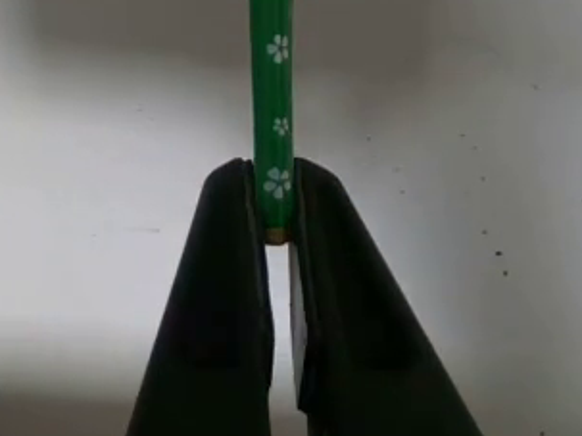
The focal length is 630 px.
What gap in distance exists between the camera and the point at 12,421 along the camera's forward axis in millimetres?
215

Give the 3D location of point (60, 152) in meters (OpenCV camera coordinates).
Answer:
(-0.065, -0.019, 0.171)

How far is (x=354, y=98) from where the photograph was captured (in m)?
0.16

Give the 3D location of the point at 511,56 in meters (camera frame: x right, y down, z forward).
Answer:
(0.053, -0.039, 0.157)

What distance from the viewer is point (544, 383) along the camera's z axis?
0.20 meters

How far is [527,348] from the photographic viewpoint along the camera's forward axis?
19.5 centimetres

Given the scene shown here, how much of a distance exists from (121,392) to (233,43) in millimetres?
122

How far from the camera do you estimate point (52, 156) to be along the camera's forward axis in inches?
6.77

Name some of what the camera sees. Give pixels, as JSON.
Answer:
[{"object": "chopstick", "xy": [267, 24]}]

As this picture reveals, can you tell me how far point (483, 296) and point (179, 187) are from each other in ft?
0.30

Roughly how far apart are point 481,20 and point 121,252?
0.12m

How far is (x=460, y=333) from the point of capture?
19.3 cm

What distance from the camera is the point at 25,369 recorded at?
0.20m

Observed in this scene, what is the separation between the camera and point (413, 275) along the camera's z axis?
18.4 centimetres

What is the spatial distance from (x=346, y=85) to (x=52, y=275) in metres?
0.10
